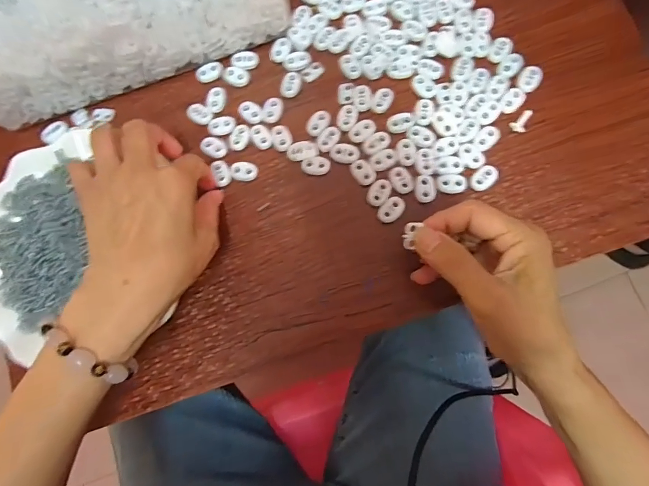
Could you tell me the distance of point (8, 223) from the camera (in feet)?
1.038

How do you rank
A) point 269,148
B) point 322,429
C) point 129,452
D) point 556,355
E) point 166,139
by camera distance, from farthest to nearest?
point 322,429 → point 129,452 → point 269,148 → point 166,139 → point 556,355

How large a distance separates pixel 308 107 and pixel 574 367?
0.275 meters

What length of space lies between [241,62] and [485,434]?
0.431 m

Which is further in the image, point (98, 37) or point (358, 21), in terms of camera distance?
point (358, 21)

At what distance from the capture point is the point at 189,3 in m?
0.345

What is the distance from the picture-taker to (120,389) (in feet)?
0.993

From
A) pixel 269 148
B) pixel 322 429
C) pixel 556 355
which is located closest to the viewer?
pixel 556 355

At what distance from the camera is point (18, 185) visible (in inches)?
12.65

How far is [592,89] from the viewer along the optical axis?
12.52 inches

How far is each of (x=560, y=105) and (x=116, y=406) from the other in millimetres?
425

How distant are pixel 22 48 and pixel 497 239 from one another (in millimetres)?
377

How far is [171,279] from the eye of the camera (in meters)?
0.246

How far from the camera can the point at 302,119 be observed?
336 millimetres

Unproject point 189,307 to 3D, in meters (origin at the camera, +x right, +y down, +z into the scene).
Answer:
(-0.111, 0.053, 0.322)

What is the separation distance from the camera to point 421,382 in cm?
40.6

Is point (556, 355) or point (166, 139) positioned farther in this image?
point (166, 139)

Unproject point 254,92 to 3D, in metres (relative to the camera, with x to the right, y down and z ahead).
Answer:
(-0.061, -0.132, 0.344)

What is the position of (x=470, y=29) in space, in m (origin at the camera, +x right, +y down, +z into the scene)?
(0.124, -0.182, 0.333)

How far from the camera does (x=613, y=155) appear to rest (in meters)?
0.314

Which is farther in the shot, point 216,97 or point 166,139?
point 216,97

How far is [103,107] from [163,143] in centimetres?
10.5

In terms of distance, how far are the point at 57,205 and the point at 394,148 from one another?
27.8 cm
